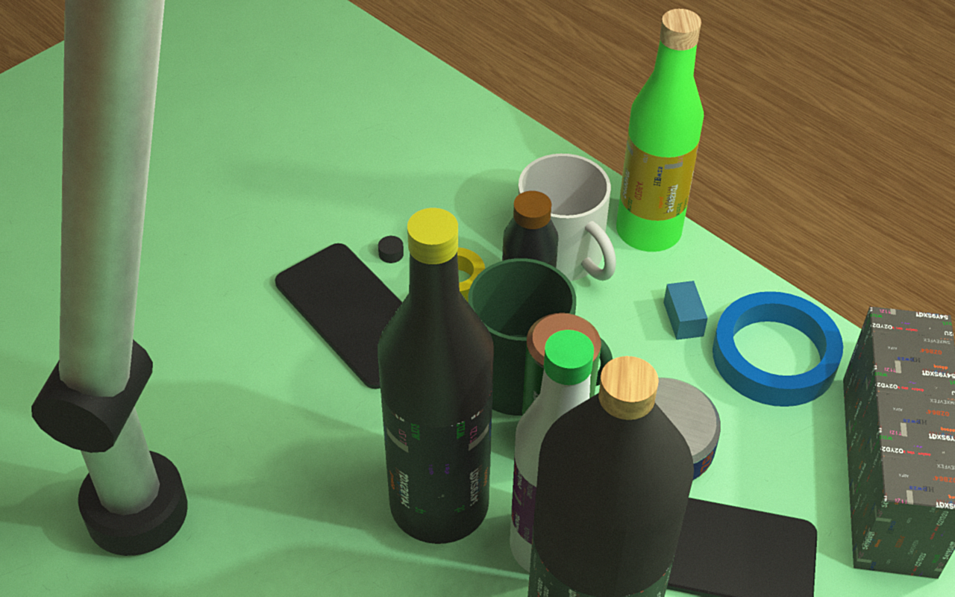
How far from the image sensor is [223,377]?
107.0 centimetres

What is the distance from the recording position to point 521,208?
1028 millimetres

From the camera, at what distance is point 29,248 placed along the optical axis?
1162 millimetres

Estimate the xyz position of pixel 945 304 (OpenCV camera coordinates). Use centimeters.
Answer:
(72.4, 1.0, 202.0)

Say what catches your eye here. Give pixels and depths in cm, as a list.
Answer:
- box (902, 442): 92.0 cm

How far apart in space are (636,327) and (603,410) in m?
0.425

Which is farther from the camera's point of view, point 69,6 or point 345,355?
point 345,355

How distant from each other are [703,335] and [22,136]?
67.4 centimetres

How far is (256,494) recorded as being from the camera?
998mm

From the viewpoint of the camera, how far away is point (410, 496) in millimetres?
931

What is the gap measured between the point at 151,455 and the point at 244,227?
0.902ft

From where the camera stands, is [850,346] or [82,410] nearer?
[82,410]

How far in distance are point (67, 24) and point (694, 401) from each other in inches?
23.02

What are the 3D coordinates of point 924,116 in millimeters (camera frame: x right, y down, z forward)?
(790, -322, 2307)

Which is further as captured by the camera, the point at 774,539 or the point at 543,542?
the point at 774,539

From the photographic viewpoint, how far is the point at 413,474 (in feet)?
2.975

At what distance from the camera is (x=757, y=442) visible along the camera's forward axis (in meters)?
1.033

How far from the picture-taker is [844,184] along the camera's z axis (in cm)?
219.1
